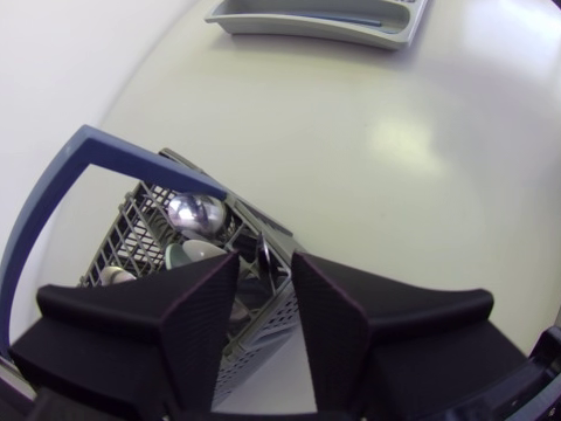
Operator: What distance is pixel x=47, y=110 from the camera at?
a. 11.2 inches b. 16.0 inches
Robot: b
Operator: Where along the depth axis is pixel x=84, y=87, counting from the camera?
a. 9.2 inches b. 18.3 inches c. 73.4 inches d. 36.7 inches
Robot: b
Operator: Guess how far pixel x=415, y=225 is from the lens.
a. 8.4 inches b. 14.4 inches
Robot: a
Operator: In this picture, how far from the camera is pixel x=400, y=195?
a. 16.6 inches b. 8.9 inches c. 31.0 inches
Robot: b
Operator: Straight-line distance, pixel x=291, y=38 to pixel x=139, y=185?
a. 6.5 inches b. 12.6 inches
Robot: b
